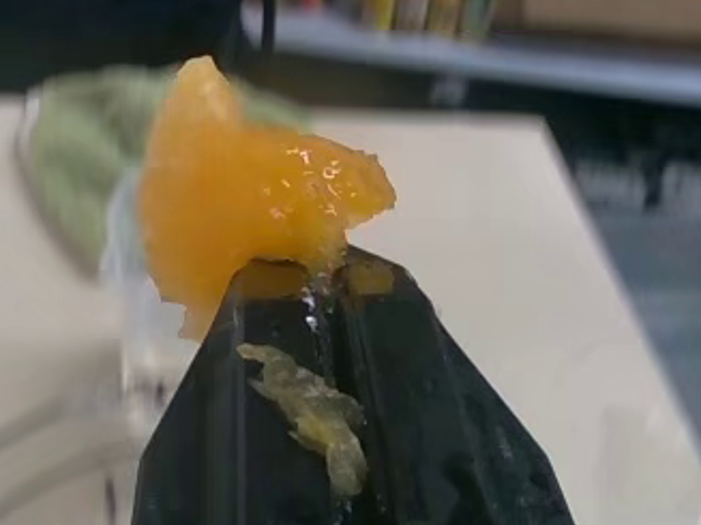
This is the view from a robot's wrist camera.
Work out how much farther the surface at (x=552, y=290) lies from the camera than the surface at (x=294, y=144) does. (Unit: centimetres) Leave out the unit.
38.3
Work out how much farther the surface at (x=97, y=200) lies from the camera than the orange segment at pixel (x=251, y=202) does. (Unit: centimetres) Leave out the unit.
35.2
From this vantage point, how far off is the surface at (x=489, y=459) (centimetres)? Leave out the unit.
6.7
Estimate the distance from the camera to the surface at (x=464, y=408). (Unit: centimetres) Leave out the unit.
7.0
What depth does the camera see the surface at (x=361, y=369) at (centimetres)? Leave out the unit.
7.2
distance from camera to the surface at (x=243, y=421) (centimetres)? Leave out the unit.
6.5
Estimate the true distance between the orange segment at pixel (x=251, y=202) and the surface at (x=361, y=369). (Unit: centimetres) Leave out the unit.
2.5
